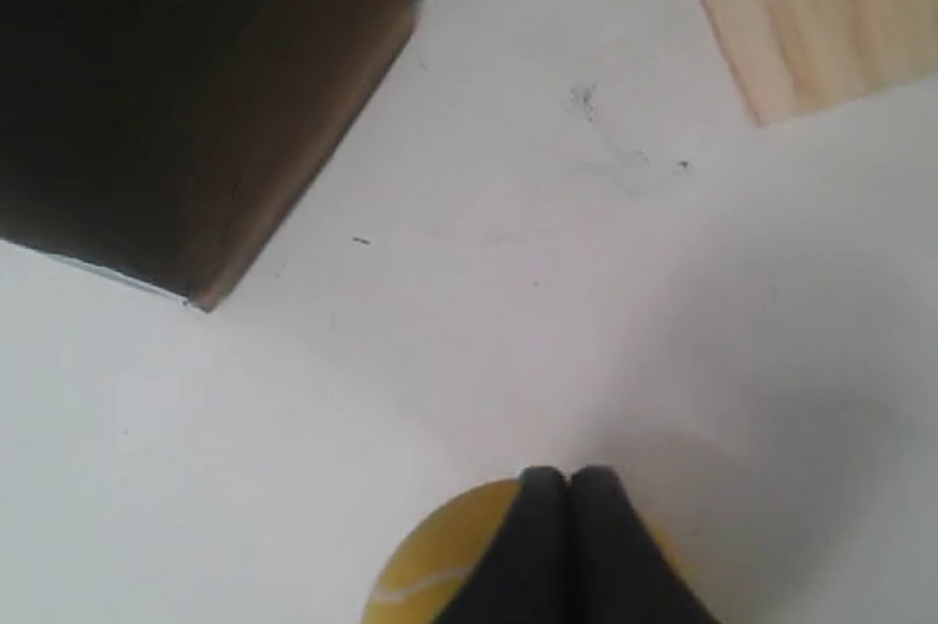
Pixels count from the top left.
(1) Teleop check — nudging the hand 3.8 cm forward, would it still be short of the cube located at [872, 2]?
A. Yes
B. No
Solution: A
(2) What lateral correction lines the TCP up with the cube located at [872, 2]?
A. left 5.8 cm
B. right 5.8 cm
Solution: B
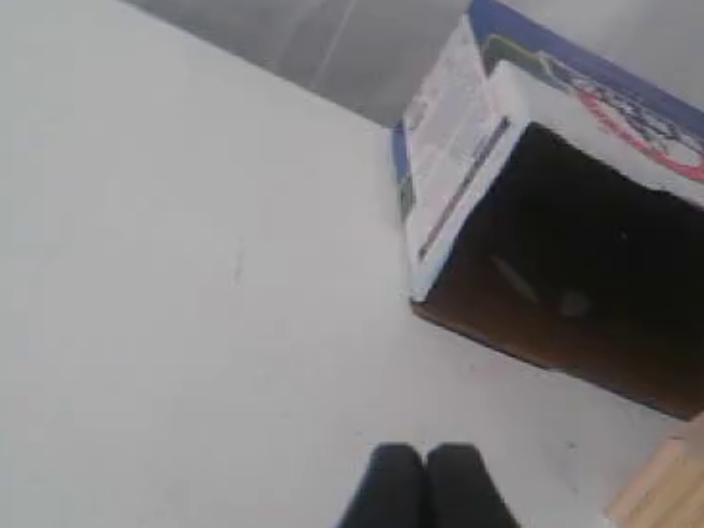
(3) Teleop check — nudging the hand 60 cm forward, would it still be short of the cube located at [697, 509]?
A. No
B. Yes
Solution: A
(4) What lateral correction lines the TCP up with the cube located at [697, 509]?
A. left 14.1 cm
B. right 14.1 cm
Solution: B
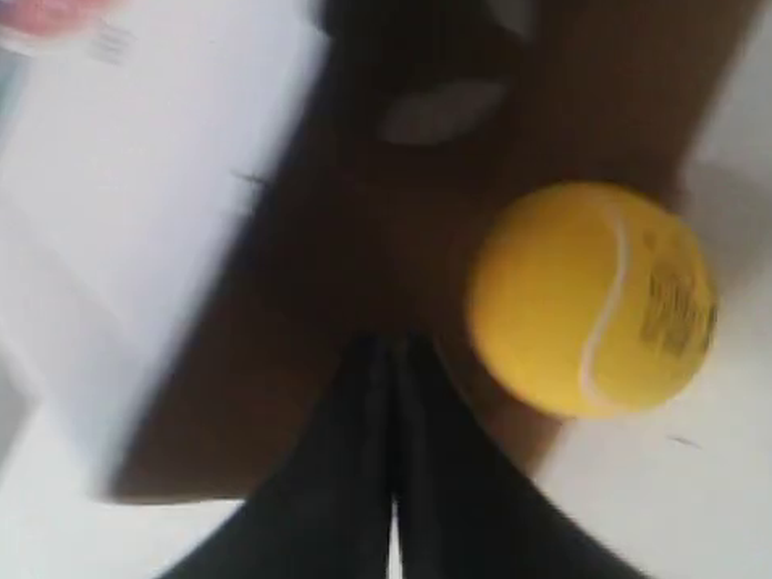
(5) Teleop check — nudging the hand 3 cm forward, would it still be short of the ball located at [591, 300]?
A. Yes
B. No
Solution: A
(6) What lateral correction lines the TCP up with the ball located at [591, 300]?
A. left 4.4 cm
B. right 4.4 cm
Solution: B
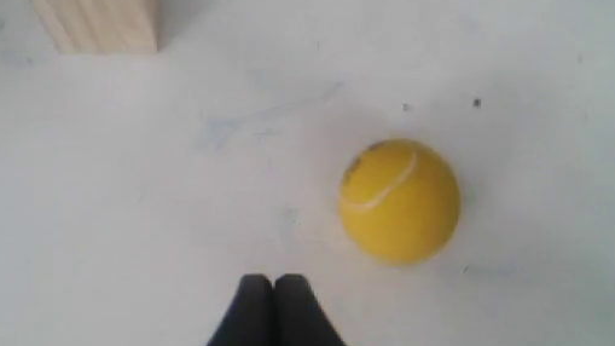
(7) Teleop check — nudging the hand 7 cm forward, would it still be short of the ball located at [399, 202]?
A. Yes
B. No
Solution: A
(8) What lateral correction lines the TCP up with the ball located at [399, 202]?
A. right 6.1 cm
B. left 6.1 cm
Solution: A
